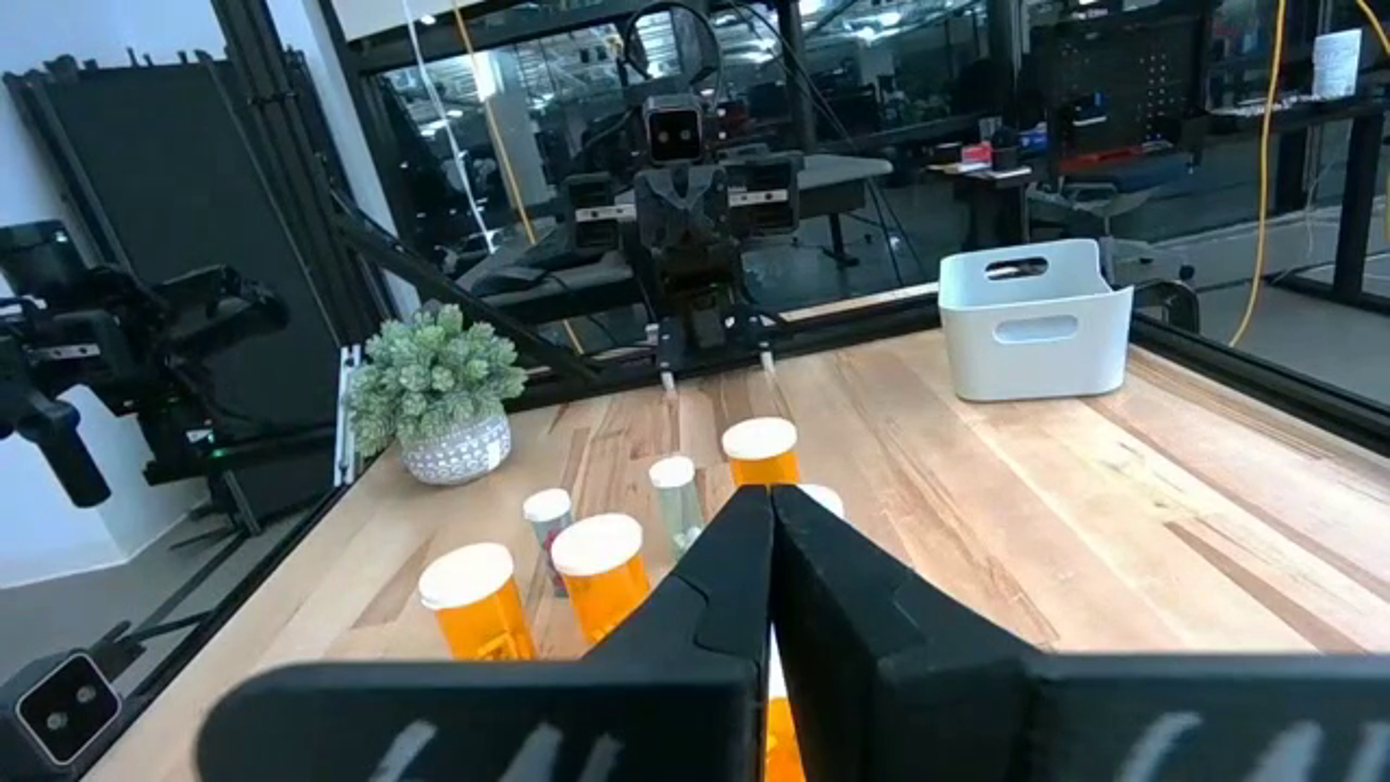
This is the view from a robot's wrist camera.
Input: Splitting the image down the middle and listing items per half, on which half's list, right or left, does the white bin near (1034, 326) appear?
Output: right
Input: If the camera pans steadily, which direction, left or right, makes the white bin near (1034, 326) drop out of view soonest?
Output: left
